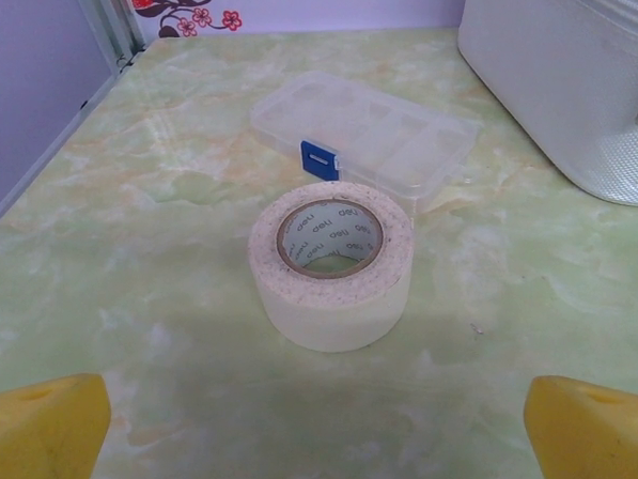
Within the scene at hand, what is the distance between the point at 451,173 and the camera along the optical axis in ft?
0.73

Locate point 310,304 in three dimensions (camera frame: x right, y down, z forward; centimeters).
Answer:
(-0.3, 2.3, 14.9)

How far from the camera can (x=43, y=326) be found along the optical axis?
195 millimetres

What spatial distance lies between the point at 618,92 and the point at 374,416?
0.17 m

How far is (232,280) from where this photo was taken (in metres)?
0.20

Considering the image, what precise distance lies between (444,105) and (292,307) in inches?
7.84

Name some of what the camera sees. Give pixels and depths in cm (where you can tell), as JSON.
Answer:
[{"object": "blue latch", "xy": [319, 160], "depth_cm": 23.7}, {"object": "white lidded box", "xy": [578, 79], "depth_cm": 20.1}, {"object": "clear compartment case", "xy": [370, 134]}, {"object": "table", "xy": [129, 281], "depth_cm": 20.8}]

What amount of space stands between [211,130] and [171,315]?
147 millimetres

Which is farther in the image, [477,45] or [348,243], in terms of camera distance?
[477,45]

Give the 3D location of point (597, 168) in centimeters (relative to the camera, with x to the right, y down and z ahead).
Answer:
(13.6, -3.5, 20.6)

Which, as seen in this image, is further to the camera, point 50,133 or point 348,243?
point 50,133

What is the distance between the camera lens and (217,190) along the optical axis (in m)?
0.25

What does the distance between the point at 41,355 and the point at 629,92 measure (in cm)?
27.9

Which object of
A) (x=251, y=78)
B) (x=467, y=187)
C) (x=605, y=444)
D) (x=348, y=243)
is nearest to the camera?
(x=605, y=444)

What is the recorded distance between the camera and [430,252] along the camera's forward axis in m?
0.20

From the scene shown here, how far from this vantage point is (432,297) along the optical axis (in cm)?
18.7

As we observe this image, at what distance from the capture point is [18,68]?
13.14 inches

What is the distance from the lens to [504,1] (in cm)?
25.2
